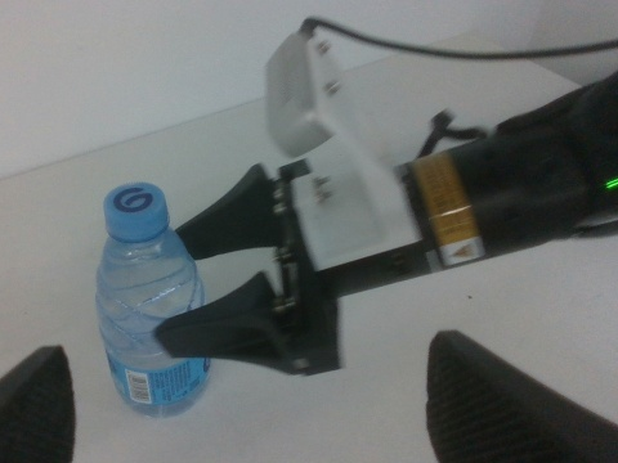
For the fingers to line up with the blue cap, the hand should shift 55 mm left.
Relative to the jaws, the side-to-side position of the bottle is 50 mm left.
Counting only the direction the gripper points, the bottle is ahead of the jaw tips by 177 mm.
